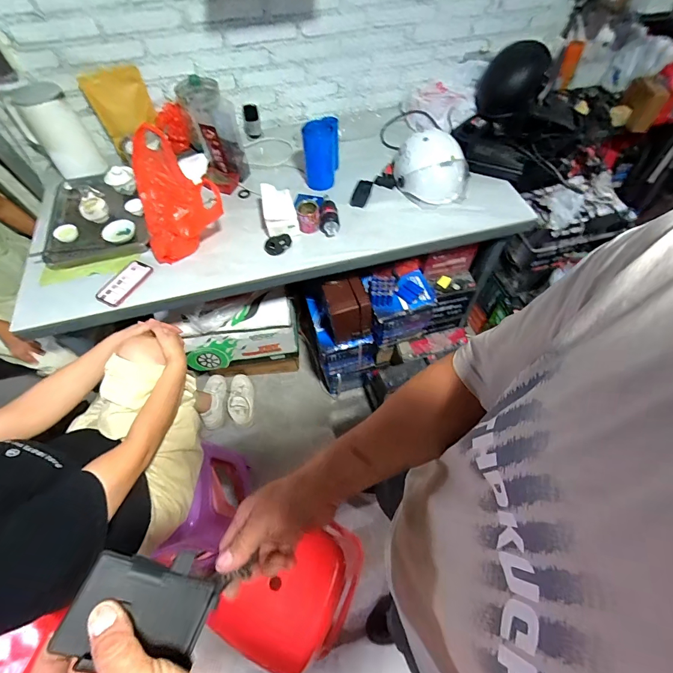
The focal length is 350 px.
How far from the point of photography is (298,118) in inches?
54.35

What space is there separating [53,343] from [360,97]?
4.645 feet

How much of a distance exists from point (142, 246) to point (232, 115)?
478 millimetres

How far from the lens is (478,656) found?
0.258 meters

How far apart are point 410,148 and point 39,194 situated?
1345 mm

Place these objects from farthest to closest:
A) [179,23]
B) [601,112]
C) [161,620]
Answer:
[601,112], [179,23], [161,620]

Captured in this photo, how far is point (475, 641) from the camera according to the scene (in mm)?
263

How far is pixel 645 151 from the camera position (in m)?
1.636

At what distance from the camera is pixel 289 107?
4.367ft

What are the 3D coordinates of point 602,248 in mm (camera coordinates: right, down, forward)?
(211, -70, 279)

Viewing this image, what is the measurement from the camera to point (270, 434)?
4.873ft

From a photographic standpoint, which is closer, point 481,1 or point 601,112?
point 481,1

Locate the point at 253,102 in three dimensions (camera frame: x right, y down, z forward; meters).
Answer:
(-0.301, -0.852, 1.283)

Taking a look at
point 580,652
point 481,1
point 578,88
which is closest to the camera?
point 580,652

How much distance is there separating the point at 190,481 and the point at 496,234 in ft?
3.629

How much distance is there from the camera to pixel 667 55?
1.372 metres

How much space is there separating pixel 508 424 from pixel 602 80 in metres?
2.101

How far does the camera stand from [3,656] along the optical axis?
776 millimetres

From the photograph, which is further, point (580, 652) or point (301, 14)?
point (301, 14)

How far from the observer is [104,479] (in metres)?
0.611

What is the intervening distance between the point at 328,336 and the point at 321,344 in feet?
0.132

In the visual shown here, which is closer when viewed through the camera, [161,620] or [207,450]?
[161,620]

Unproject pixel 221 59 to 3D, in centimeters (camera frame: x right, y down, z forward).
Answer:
(-38.0, -91.3, 116.4)
